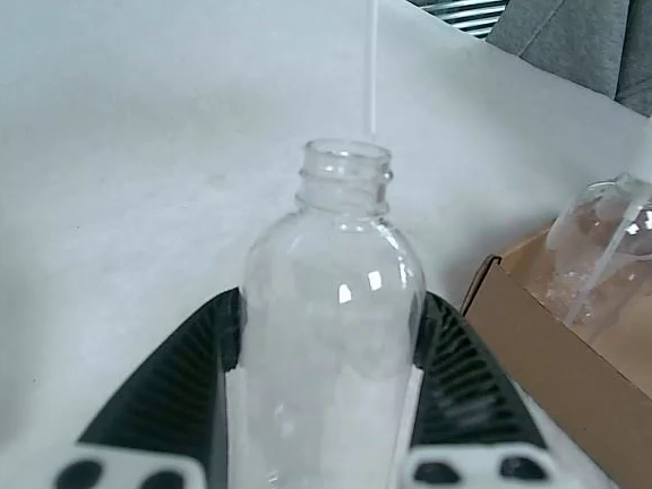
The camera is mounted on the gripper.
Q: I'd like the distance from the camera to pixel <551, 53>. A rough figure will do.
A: 18 in
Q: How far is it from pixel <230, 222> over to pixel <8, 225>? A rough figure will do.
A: 5 in
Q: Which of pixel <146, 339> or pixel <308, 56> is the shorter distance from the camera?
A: Pixel <146, 339>
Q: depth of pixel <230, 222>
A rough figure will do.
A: 12 in
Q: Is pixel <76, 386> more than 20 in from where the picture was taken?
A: No
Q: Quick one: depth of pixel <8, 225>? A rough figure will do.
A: 11 in
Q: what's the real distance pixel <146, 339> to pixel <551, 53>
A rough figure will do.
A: 16 in
